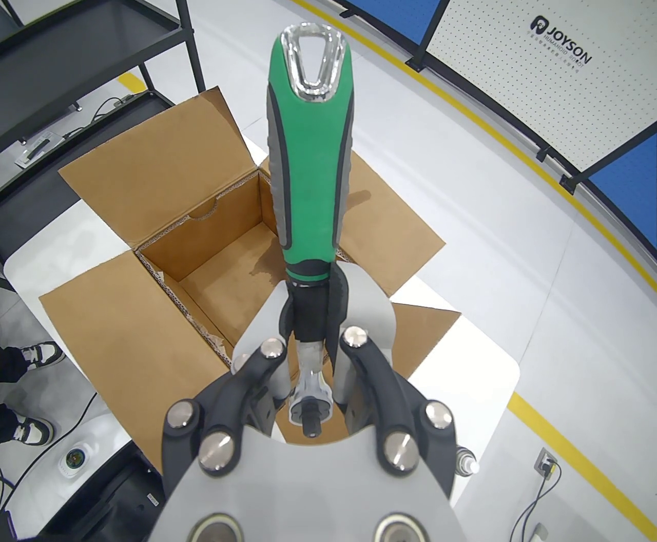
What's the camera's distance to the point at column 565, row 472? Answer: 109 centimeters
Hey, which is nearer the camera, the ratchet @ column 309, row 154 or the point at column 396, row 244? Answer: the ratchet @ column 309, row 154
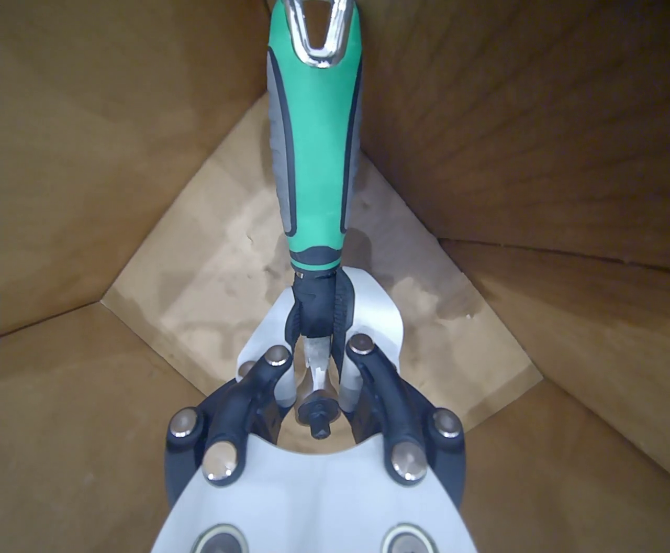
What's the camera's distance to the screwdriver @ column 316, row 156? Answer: 7 centimeters
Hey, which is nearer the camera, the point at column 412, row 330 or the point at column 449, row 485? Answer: the point at column 449, row 485
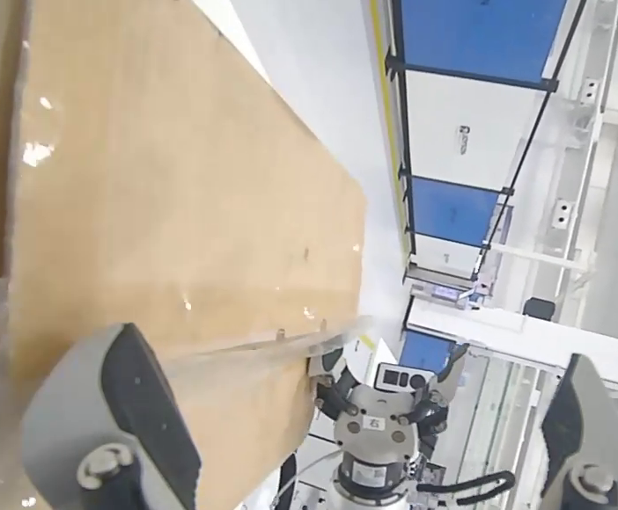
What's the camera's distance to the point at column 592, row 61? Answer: 557 centimeters
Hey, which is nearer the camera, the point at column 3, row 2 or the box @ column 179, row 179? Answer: the point at column 3, row 2
